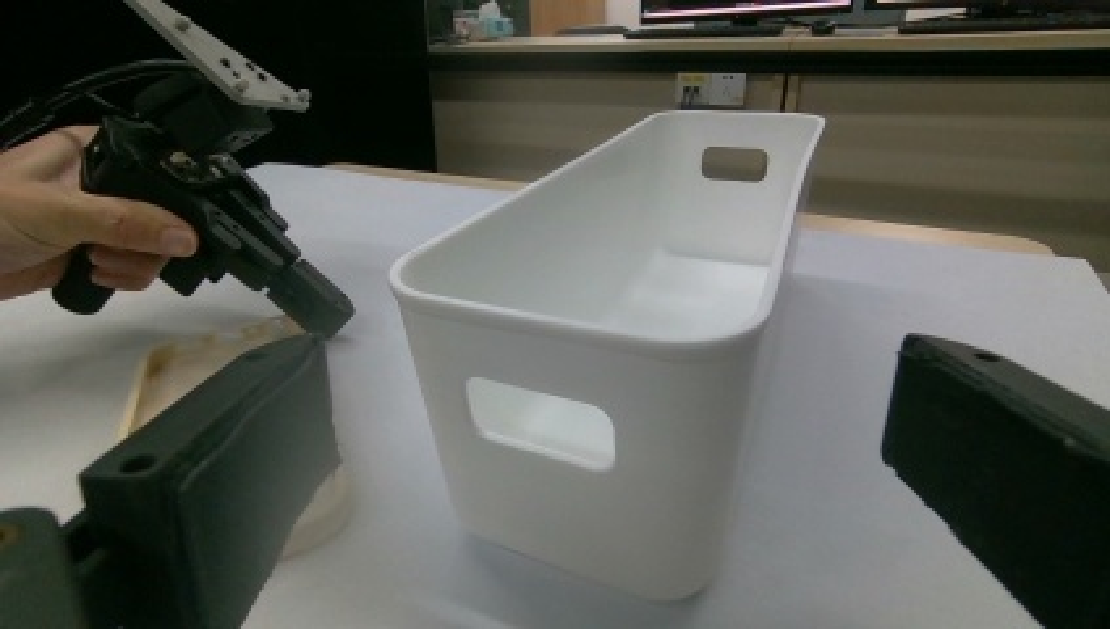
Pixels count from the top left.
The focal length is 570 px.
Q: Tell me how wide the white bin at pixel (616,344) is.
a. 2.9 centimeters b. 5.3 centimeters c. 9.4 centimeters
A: c.
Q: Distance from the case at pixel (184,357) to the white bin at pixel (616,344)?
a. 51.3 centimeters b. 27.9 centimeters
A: b.
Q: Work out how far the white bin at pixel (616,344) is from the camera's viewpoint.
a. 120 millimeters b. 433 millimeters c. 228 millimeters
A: a.
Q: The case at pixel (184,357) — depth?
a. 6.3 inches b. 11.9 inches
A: b.
